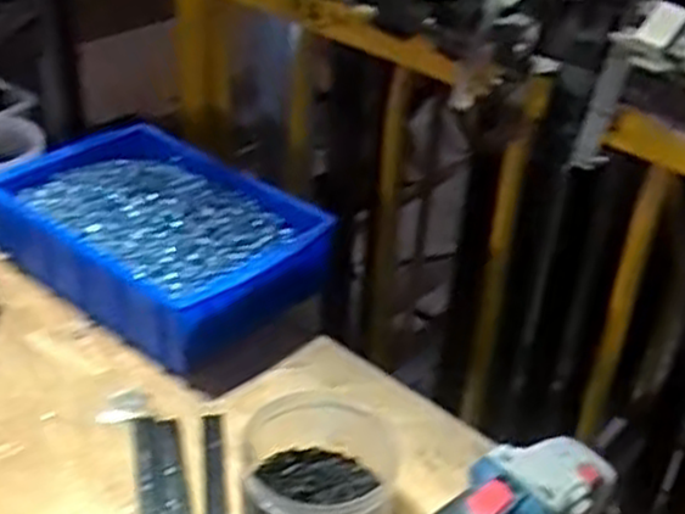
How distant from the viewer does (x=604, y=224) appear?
109.4 centimetres

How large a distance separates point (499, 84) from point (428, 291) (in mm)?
1260

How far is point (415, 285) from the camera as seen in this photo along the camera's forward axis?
6.692ft

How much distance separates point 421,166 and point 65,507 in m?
1.197

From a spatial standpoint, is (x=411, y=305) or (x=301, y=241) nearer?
(x=301, y=241)

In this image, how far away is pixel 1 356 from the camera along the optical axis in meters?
0.853

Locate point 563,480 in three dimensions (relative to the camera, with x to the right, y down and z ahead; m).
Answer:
(0.149, 0.150, 0.626)

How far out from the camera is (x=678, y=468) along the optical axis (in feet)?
3.674

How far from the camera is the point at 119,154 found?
1.013 metres

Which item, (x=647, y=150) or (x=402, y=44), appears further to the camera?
(x=402, y=44)

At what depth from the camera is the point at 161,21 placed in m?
1.442

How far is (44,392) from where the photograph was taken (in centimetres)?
81.0

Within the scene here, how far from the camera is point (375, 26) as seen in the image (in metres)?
0.920

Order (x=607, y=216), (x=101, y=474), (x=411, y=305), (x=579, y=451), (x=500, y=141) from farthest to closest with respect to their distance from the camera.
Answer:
(x=411, y=305), (x=607, y=216), (x=500, y=141), (x=101, y=474), (x=579, y=451)

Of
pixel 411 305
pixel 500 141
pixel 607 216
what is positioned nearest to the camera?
pixel 500 141

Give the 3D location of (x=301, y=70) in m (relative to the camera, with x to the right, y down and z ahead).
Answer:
(-0.048, -0.217, 1.085)

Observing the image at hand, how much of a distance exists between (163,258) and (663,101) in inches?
18.59

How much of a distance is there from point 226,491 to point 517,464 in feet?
0.764

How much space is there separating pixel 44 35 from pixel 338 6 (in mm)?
480

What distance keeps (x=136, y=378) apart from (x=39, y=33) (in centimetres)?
60.7

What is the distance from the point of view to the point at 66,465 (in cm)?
74.4

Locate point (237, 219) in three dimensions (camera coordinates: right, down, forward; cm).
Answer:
(-10.6, -3.8, 94.8)
